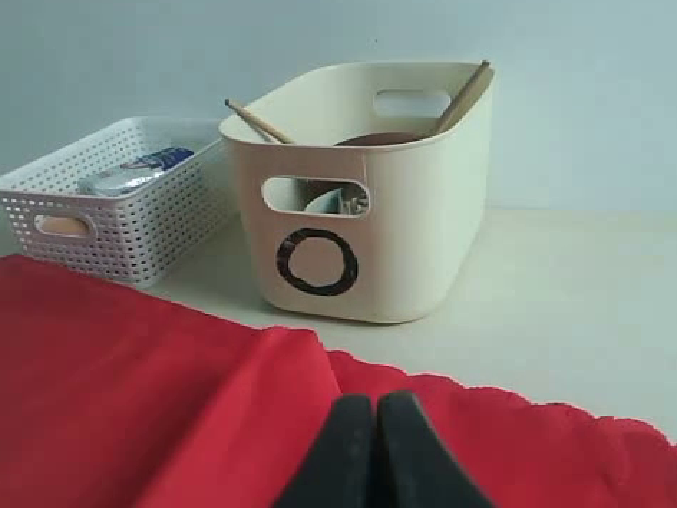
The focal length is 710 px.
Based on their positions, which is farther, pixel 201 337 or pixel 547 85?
pixel 547 85

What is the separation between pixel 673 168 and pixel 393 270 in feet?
0.942

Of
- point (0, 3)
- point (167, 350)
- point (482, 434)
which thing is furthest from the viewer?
point (0, 3)

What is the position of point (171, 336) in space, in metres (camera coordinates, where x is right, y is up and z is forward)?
(-0.115, -0.057, 0.494)

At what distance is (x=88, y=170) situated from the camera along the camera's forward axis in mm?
693

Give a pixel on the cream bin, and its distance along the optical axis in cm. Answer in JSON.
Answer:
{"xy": [395, 221], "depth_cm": 45.9}

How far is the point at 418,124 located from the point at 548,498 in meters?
0.400

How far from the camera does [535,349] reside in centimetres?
46.2

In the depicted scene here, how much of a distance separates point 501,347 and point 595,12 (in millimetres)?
287

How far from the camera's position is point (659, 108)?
57.6cm

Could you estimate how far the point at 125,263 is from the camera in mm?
572

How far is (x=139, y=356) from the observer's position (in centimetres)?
47.5

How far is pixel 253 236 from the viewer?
509 millimetres

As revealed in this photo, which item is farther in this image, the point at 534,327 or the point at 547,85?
the point at 547,85

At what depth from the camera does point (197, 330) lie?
501 mm

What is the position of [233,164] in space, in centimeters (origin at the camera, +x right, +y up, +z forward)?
(-7.2, 6.2, 48.9)

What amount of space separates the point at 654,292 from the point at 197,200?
38.3 centimetres

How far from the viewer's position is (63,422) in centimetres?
42.3

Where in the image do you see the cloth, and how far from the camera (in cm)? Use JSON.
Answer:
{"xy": [81, 424], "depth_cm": 42.0}
